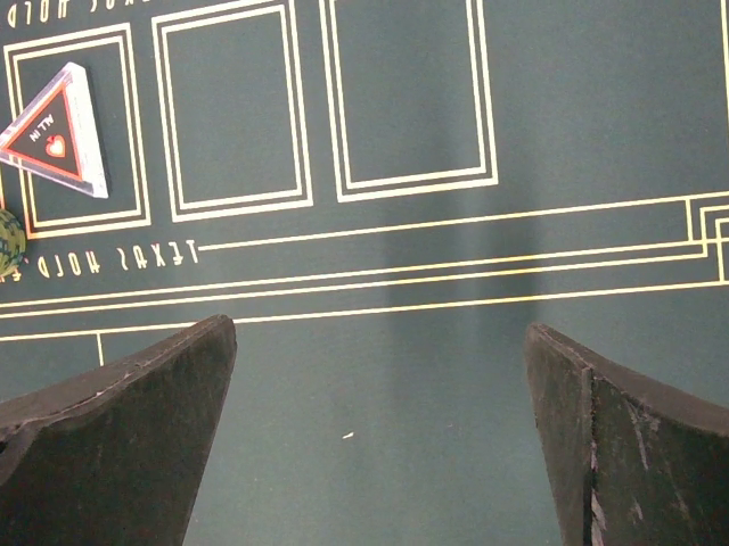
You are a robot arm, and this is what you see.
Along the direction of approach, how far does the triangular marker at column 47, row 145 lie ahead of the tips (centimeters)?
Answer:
Still 13.4 cm.
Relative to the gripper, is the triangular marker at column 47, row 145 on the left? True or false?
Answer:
True.
